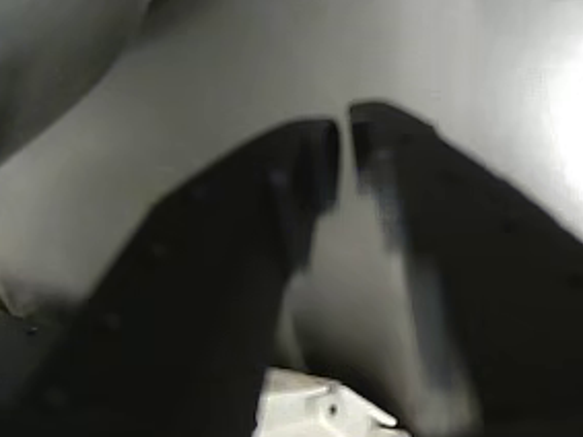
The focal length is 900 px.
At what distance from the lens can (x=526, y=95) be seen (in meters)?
0.14

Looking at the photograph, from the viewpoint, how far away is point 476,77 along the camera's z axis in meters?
0.15

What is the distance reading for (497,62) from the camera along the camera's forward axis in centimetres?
14.2

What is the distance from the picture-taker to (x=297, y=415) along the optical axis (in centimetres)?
20.6

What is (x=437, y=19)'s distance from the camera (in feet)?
0.48
